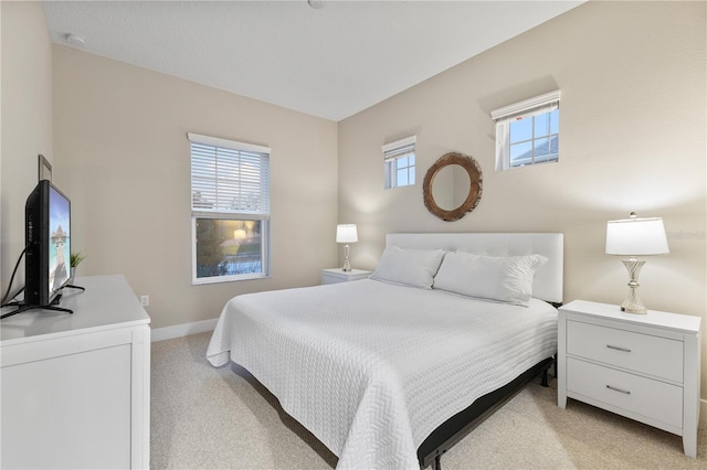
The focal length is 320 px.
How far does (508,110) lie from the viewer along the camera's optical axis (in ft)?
9.27

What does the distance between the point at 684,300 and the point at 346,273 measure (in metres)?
2.96

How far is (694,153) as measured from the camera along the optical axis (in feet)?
6.54

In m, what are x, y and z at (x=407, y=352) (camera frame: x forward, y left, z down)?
(1.50, -0.25, 0.55)

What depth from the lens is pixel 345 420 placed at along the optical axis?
141 centimetres

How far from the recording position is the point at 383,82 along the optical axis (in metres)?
3.56

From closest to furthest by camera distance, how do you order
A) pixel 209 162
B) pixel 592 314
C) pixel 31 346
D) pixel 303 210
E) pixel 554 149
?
pixel 31 346, pixel 592 314, pixel 554 149, pixel 209 162, pixel 303 210

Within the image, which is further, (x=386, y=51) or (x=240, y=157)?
(x=240, y=157)

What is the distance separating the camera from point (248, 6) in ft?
7.83

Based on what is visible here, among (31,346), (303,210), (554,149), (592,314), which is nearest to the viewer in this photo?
(31,346)

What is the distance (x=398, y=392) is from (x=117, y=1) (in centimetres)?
317

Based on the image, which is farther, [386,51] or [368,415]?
[386,51]

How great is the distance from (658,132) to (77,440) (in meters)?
3.42

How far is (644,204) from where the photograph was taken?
7.15ft

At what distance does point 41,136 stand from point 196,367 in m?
2.08

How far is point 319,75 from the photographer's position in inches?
134

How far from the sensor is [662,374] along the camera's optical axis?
1752 millimetres

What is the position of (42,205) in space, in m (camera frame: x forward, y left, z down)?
(1.22, 1.18, -0.11)

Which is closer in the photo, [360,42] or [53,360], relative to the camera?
[53,360]

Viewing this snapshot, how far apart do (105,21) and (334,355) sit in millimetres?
3110

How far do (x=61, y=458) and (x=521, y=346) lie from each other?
7.25ft

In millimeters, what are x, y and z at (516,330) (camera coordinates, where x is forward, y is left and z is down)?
(1974, -996, 584)

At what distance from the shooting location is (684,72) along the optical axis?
2.02 m
